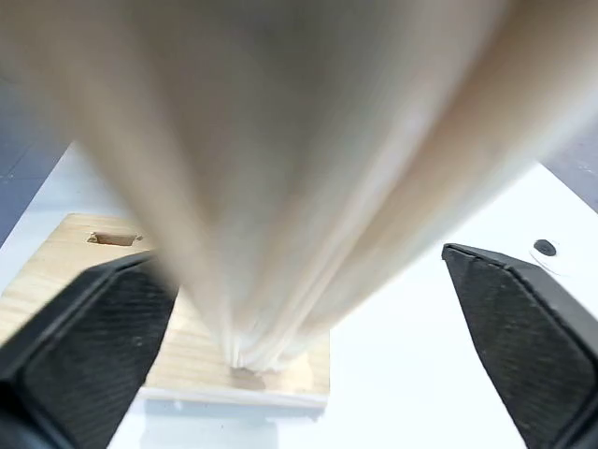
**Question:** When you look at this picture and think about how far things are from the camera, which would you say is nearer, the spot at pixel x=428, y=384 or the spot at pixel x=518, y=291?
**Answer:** spot at pixel x=518, y=291

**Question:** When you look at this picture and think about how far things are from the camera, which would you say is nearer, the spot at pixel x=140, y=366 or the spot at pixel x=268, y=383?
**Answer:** spot at pixel x=140, y=366

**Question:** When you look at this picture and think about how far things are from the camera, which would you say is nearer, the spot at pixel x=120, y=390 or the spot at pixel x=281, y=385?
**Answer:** spot at pixel x=120, y=390

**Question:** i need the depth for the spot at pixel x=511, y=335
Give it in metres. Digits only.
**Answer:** 0.07

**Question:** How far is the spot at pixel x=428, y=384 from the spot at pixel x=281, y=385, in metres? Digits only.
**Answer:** 0.12

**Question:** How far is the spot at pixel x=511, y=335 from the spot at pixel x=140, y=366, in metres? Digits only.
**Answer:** 0.09

